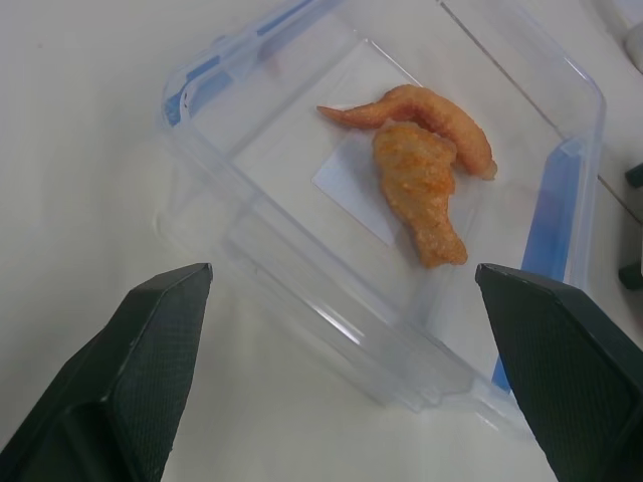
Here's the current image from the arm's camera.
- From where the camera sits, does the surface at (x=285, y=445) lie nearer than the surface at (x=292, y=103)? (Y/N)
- Y
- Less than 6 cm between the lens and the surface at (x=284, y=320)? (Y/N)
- N
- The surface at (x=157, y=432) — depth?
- Around 6.8 cm
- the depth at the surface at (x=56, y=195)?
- Around 12.4 cm
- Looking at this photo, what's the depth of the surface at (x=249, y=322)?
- Around 13.7 cm
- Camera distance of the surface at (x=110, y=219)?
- Around 12.8 cm
